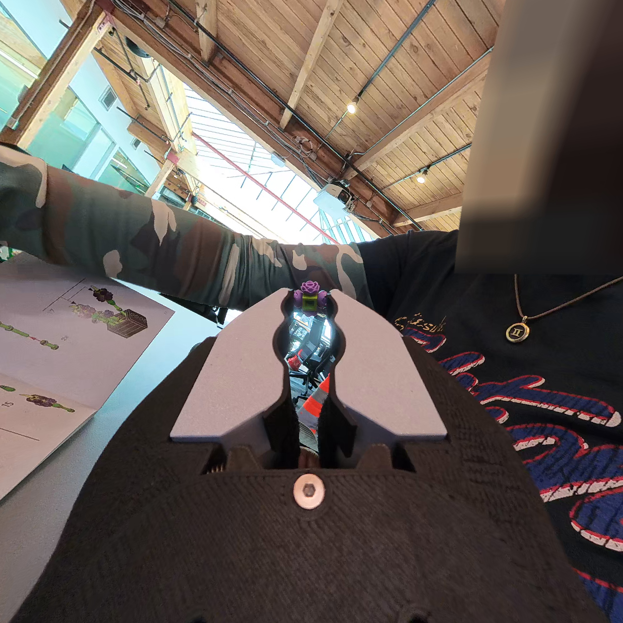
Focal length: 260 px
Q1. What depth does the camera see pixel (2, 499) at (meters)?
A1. 0.115 m

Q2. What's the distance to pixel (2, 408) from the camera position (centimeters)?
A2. 15.0 cm

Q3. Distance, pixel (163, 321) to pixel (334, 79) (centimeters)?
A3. 394.9 cm

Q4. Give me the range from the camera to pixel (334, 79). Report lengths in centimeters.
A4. 307.0 cm

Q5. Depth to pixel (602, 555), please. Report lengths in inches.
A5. 5.2 in

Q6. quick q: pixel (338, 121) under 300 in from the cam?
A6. yes

